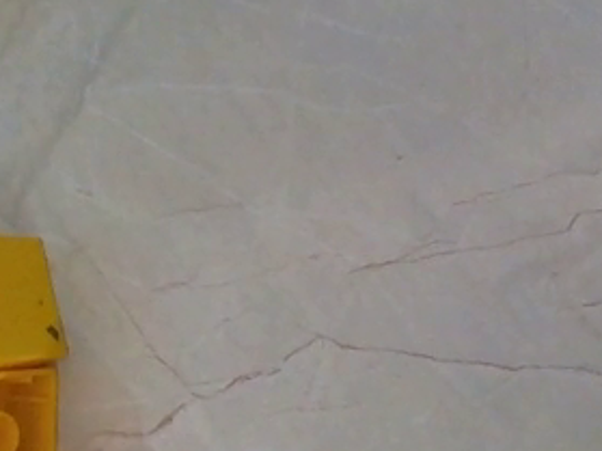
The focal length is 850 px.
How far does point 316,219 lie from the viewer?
0.615 ft

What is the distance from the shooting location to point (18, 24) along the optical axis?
24.0 centimetres

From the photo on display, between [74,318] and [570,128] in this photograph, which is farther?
[74,318]

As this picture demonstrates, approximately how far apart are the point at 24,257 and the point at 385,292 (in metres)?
0.097

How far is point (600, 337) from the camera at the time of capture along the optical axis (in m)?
0.152

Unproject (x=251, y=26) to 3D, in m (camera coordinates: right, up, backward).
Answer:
(-0.011, 0.045, -0.201)

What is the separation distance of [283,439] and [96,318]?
0.198 ft

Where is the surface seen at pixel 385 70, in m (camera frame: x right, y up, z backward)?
(0.018, 0.033, -0.181)

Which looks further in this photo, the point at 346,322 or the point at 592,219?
the point at 346,322

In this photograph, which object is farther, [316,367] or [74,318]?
[74,318]

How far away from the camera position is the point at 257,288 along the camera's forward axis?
0.636 feet

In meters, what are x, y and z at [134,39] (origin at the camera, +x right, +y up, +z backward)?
(-0.039, 0.045, -0.218)

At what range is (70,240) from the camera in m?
0.225

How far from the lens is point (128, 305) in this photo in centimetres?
21.3

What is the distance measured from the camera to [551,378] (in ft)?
0.514

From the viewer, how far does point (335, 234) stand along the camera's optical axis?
0.605ft

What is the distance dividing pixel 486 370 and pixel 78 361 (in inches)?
4.21

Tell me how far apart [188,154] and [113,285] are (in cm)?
3.8

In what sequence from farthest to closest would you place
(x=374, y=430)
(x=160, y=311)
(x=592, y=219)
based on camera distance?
(x=160, y=311) → (x=374, y=430) → (x=592, y=219)

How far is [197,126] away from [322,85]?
0.034 m

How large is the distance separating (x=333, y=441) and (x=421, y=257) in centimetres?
4.4

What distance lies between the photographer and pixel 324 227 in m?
0.186

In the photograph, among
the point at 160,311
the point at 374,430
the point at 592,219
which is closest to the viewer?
the point at 592,219
